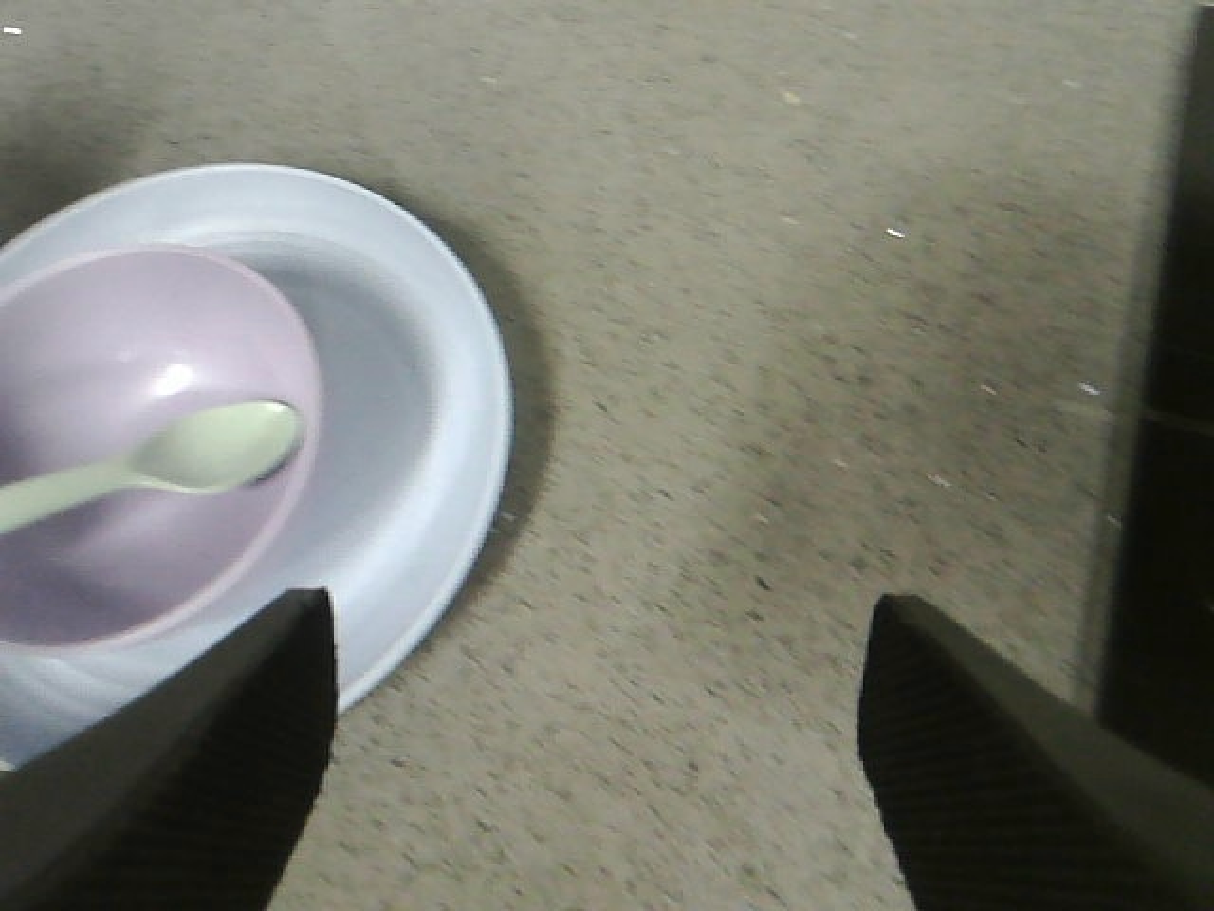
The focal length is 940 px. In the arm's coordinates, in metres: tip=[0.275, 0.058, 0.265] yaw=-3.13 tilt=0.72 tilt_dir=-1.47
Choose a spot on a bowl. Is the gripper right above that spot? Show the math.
Bowl: pixel (124, 340)
Spot straight below the gripper: (640, 716)
Gap right in the image: about -0.185 m
Gap up in the image: about 0.126 m
Image right, in the arm's axes = (cos(yaw), sin(yaw)) = (cos(-3.13), sin(-3.13)) = (-1.000, -0.012)
Image up, in the arm's axes = (-sin(yaw), cos(yaw)) = (0.012, -1.000)
Move = gap right * image right + gap up * image up = -0.185 * (-1.000, -0.012) + 0.126 * (0.012, -1.000) = (0.187, -0.124) m
Goal = tip + move = (0.275, 0.058) + (0.187, -0.124) = (0.462, -0.066) m
Length of the move = sqrt(0.187^2 + (-0.124)^2) = 0.224 m
Lined up (within 0.02 m)? 0.224 >= 0.02, so no
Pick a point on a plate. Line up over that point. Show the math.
Plate: pixel (386, 532)
Spot straight below the gripper: (640, 716)
Gap right in the image: about -0.088 m
Gap up in the image: about 0.060 m
Image right, in the arm's axes = (cos(yaw), sin(yaw)) = (cos(-3.13), sin(-3.13)) = (-1.000, -0.012)
Image up, in the arm's axes = (-sin(yaw), cos(yaw)) = (0.012, -1.000)
Move = gap right * image right + gap up * image up = -0.088 * (-1.000, -0.012) + 0.060 * (0.012, -1.000) = (0.089, -0.059) m
Goal = tip + move = (0.275, 0.058) + (0.089, -0.059) = (0.364, -0.001) m
Length of the move = sqrt(0.089^2 + (-0.059)^2) = 0.107 m
Lined up to begin with (within 0.02 m)? 0.107 >= 0.02, so no
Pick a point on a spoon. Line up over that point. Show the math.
Spoon: pixel (213, 450)
Spot straight below the gripper: (640, 716)
Gap right in the image: about -0.146 m
Gap up in the image: about 0.085 m
Image right, in the arm's axes = (cos(yaw), sin(yaw)) = (cos(-3.13), sin(-3.13)) = (-1.000, -0.012)
Image up, in the arm's axes = (-sin(yaw), cos(yaw)) = (0.012, -1.000)
Move = gap right * image right + gap up * image up = -0.146 * (-1.000, -0.012) + 0.085 * (0.012, -1.000) = (0.147, -0.083) m
Goal = tip + move = (0.275, 0.058) + (0.147, -0.083) = (0.422, -0.025) m
Length of the move = sqrt(0.147^2 + (-0.083)^2) = 0.169 m
Lined up to begin with (within 0.02 m)? 0.169 >= 0.02, so no
